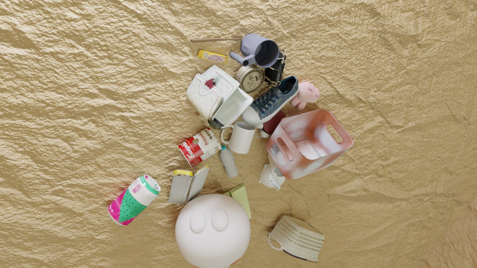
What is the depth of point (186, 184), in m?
1.137
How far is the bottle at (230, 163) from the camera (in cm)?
122.8
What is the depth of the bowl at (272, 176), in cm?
136.4
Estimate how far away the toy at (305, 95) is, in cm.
124.4
